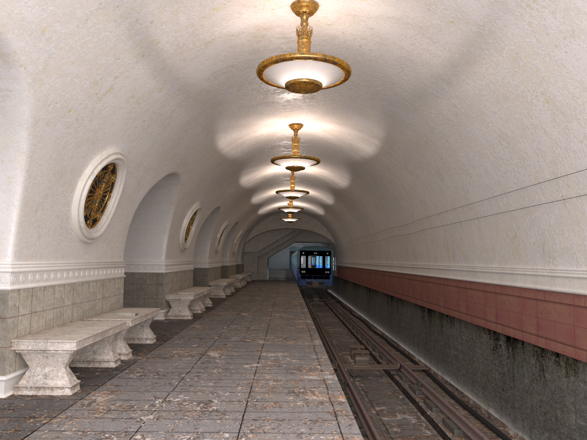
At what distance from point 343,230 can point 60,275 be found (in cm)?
1851

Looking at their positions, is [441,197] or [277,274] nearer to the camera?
[441,197]

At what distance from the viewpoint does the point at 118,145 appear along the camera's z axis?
21.0 ft

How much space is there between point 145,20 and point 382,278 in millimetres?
12473

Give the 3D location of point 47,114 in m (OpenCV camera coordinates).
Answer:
(-2.24, -0.96, 4.63)

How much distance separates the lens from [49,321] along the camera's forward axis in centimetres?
549

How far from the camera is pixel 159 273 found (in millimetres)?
10687

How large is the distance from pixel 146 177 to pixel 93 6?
4068 millimetres

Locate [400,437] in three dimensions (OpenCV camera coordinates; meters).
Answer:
(1.48, 3.00, 6.99)

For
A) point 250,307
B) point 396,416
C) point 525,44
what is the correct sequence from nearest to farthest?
point 525,44 → point 396,416 → point 250,307

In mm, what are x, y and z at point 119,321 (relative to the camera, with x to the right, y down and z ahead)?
(-2115, 1237, 6180)

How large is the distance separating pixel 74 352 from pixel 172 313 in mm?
6028

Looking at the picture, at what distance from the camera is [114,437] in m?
3.63

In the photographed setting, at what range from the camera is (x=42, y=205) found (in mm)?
5167

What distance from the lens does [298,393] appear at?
4886mm

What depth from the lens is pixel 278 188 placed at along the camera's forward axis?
19.1 meters

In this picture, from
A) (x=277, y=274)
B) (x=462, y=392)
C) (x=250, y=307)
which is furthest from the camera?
(x=277, y=274)

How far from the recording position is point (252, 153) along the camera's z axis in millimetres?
12099

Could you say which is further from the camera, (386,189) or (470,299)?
(386,189)

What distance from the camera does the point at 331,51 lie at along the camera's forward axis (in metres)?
6.61

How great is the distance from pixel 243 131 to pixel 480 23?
5.87 meters

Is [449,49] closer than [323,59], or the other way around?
[323,59]

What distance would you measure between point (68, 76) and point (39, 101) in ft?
1.18
